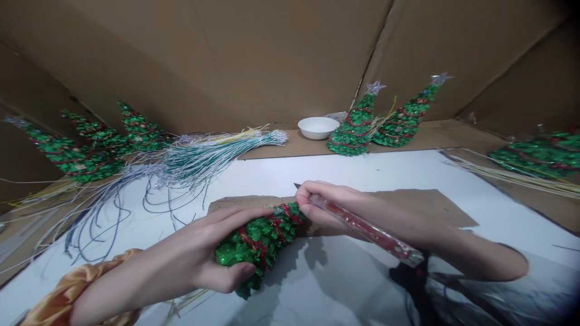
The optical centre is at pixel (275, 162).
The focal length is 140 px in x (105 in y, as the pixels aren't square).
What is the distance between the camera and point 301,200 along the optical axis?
163 millimetres

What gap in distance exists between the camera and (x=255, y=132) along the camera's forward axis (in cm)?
44.0

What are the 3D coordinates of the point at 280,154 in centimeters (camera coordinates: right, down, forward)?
(1.4, -2.8, 38.7)

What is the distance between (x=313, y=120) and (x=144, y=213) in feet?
1.633

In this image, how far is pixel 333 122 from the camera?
16.67 inches

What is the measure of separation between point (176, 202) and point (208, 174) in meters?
0.098

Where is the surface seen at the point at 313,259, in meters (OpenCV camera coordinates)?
(0.055, 0.182, 0.202)

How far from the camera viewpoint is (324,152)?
1.260ft

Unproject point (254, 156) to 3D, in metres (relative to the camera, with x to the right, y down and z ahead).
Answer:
(-0.055, -0.023, 0.391)

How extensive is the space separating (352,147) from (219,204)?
0.341m

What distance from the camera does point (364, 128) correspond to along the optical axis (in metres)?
0.308

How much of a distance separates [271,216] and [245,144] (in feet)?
0.915

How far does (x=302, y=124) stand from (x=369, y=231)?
38.5cm

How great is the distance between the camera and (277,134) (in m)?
0.411

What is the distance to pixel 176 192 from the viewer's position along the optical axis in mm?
319

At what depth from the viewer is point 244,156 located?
39.7 cm

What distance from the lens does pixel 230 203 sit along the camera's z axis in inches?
11.14
